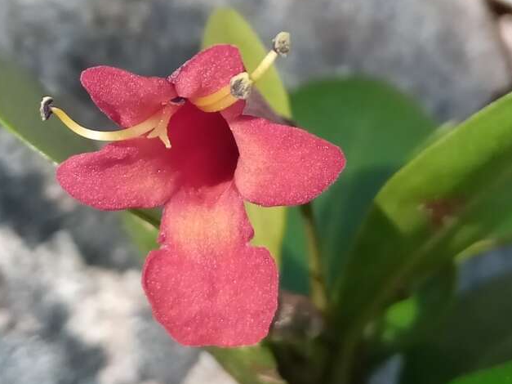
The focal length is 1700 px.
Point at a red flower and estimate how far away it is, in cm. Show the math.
Position in the image: (198, 187)
Edge pixels: (164, 80), (247, 345)
Size in the image = √((247 − 164)² + (345 − 80)²) = 278 px
Physical size ≈ 2.1 cm
Distance from the camera = focal length × physical size / size in the image = 1700 × 2.1 / 278 = 12.8 cm
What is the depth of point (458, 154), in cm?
14.7
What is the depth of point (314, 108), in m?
0.196
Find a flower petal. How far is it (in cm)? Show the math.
Position in the image: (211, 271)
Edge pixels: (194, 189), (224, 345)
Size in the image = √((224 − 194)² + (345 − 189)²) = 159 px
Physical size ≈ 1.2 cm
Distance from the camera = focal length × physical size / size in the image = 1700 × 1.2 / 159 = 12.8 cm
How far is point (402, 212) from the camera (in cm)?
15.8
